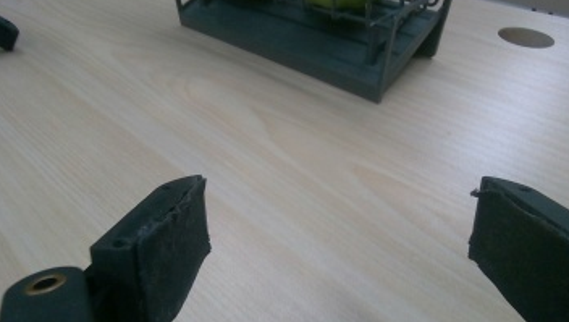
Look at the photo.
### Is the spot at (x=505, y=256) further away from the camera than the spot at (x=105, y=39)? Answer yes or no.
no

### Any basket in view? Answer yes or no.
yes

